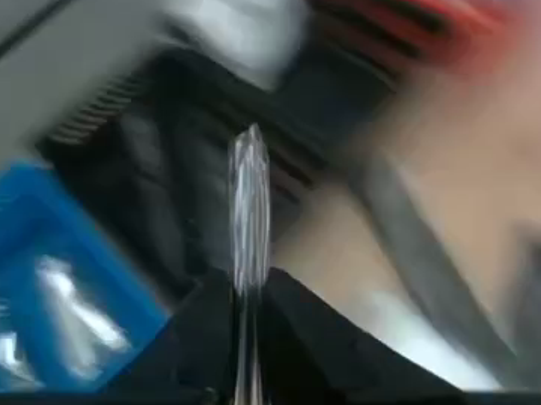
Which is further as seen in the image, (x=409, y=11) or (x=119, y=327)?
(x=409, y=11)

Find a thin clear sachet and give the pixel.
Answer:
[247, 216]

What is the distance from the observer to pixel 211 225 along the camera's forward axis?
0.287 metres

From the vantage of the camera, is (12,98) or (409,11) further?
(12,98)

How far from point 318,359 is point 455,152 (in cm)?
26.8

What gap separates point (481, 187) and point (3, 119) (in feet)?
5.012

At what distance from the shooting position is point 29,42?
1627mm

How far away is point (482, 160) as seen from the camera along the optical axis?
30.4cm

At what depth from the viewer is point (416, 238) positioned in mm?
283

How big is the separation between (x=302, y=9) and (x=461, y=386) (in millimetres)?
253

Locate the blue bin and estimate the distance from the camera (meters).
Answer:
(9, 291), 0.279 meters

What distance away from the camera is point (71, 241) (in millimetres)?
292

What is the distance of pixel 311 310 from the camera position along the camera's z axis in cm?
8.4

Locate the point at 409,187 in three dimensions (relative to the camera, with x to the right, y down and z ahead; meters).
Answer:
(0.080, -0.009, 0.300)

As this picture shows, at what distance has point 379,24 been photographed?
0.331m

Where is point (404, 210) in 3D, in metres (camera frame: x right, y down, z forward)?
(0.076, 0.004, 0.293)

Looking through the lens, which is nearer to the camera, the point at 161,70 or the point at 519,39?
the point at 161,70

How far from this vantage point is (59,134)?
285mm

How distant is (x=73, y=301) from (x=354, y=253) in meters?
0.165
